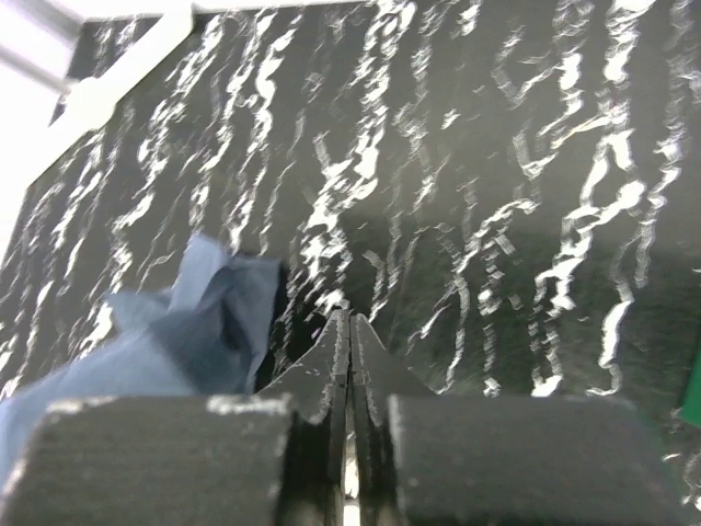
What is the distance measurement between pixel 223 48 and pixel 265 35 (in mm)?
60

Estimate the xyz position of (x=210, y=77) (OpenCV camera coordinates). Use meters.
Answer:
(-0.175, -0.232, 0.518)

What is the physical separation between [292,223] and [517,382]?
25.3cm

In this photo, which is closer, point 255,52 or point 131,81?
point 255,52

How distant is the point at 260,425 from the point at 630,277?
0.343m

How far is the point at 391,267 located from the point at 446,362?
0.094m

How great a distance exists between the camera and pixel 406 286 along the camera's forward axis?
375 millimetres

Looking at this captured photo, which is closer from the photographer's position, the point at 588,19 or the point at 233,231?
the point at 588,19

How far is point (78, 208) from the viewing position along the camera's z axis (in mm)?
568

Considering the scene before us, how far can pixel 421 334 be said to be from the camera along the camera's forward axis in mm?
363

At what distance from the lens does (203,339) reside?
1.113 ft

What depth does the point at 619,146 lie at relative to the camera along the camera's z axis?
331 millimetres

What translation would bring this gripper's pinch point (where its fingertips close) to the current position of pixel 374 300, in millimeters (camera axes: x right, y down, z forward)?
(19, 10, 235)

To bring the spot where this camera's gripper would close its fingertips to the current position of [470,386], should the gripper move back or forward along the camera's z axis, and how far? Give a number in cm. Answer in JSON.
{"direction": "forward", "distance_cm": 19.1}

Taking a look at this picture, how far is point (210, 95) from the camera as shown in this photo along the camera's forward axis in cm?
51.2

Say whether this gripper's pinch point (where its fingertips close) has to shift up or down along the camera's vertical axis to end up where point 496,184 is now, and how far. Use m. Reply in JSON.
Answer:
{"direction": "up", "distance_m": 0.090}

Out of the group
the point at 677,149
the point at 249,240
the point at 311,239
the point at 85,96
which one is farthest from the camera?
the point at 85,96

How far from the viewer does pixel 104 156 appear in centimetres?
56.7

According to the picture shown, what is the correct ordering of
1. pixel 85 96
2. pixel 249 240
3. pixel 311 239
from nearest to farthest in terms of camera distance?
1. pixel 311 239
2. pixel 249 240
3. pixel 85 96

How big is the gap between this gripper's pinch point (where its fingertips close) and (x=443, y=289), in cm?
22.7

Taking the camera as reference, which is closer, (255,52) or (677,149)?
(677,149)

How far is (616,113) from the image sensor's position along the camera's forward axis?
1.104ft

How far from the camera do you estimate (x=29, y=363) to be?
547mm

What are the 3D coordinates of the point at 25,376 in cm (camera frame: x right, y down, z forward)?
(-42.4, 14.0, 54.6)

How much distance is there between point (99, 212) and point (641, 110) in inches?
23.56

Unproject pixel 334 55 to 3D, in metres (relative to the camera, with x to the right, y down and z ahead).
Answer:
(-0.022, -0.225, 0.453)

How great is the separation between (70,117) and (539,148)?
0.595 meters
